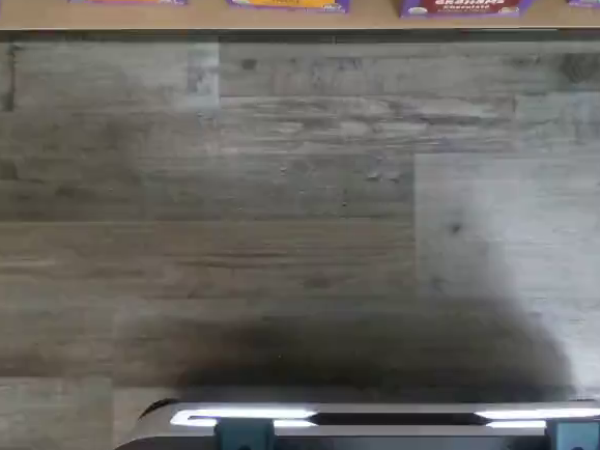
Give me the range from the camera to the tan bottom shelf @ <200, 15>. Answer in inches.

28.8 in

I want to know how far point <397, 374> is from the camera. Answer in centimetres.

79.0 cm

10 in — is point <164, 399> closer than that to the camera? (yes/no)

no

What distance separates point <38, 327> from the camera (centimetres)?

81.0 cm

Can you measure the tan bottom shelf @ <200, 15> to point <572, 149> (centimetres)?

48.2 cm

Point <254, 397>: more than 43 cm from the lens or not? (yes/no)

yes

